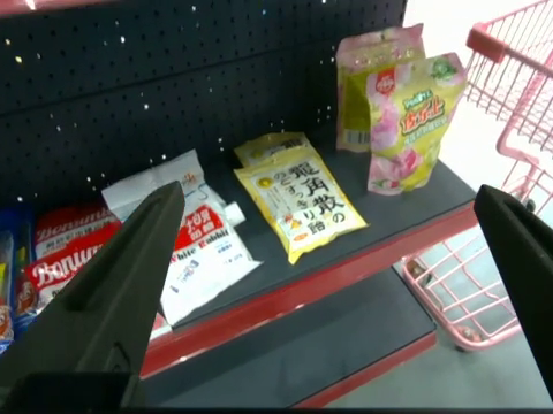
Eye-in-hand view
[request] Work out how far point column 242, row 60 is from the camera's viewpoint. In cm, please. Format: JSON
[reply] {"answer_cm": 58.6}
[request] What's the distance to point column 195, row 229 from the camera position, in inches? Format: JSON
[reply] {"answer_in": 20.6}
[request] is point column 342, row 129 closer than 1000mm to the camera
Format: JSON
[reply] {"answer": true}
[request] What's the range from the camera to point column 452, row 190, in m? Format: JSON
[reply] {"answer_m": 0.615}
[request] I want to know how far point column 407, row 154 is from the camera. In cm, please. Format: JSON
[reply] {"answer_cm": 55.8}
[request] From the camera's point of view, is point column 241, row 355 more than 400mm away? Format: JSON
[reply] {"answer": true}
